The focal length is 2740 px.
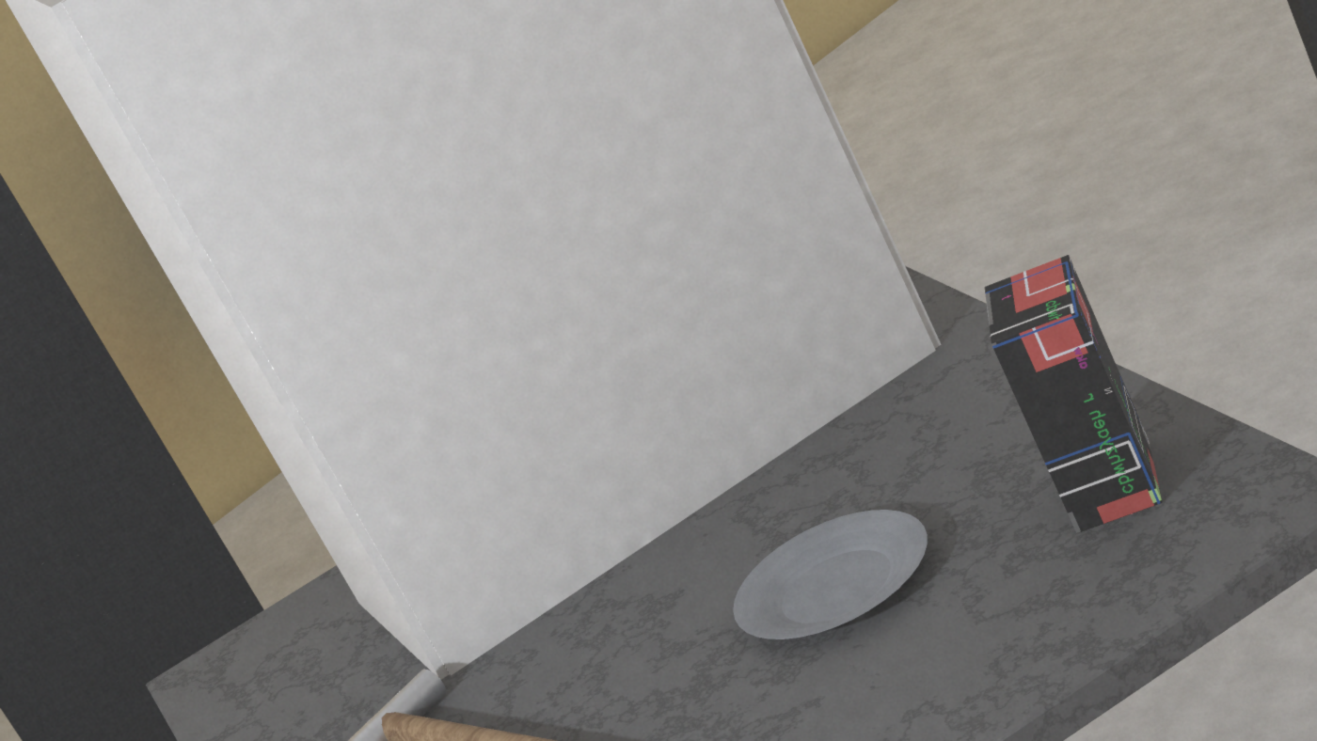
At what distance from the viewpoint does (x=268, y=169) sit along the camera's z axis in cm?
205.1

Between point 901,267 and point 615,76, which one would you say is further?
point 901,267

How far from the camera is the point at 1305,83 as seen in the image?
431.0cm

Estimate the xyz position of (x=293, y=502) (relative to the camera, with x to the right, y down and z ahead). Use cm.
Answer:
(-61.9, 22.4, 464.5)

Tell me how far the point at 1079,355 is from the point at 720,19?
0.45 meters

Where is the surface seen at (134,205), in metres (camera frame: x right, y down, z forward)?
(-0.418, -0.132, 2.183)

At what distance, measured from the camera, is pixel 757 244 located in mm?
2233

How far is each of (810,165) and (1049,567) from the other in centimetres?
45.0

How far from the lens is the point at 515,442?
2.18 meters

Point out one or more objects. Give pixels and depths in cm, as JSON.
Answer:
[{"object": "box", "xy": [1071, 394], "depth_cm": 191.9}]

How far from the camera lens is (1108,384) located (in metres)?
1.91

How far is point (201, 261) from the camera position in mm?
2049

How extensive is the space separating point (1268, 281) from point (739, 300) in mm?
1748

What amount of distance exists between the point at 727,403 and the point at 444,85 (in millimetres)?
367

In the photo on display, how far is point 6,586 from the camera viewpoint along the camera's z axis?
11.625 ft

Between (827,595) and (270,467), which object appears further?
(270,467)

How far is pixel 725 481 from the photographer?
2269 mm

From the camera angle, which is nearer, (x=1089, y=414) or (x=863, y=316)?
(x=1089, y=414)
